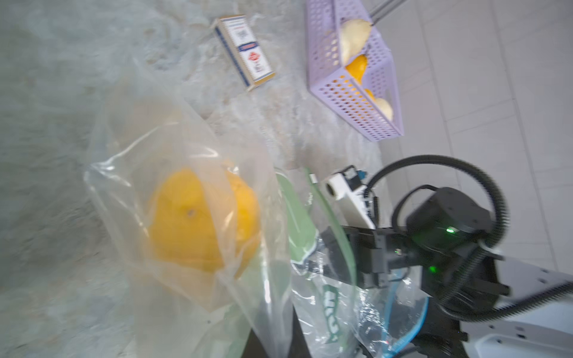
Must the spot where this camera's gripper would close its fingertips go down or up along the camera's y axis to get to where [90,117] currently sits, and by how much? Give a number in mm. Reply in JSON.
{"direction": "up", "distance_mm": 106}

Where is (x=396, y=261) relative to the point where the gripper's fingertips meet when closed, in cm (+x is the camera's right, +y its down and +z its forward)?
(14.5, 3.6, 15.1)

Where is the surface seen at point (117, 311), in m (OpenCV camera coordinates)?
(-0.128, 0.092, 0.157)

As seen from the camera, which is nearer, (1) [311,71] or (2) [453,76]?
(1) [311,71]

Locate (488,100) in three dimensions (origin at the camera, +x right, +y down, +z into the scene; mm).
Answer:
(527, -202, 500)

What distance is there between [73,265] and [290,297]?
0.551ft

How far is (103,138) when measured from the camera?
0.559 ft

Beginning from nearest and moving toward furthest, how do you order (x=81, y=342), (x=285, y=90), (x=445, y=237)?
(x=81, y=342)
(x=445, y=237)
(x=285, y=90)

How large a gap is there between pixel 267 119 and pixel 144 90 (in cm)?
16.2

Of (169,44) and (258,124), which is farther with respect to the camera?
(258,124)

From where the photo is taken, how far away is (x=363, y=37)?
18.20 inches

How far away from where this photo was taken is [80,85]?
16.6 cm

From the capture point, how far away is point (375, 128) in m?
0.525

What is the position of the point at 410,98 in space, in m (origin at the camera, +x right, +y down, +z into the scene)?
(0.406, -0.255, 0.614)

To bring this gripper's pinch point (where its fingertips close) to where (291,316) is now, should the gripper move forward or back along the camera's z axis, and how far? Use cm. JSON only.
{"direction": "back", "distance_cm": 2.1}

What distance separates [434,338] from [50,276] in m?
0.512

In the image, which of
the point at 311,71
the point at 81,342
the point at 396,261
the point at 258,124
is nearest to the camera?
the point at 81,342

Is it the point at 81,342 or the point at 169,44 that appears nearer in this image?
the point at 81,342

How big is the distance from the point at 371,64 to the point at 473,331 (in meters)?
0.658

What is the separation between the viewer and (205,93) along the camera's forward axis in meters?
0.244

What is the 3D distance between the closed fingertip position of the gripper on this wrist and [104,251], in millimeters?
153

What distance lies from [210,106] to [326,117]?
0.274m

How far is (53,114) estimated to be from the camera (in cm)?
15.2

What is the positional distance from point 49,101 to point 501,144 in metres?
0.803

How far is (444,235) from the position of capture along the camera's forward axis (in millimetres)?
221

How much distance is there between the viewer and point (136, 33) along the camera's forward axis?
202mm

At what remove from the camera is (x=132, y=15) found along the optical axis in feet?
0.663
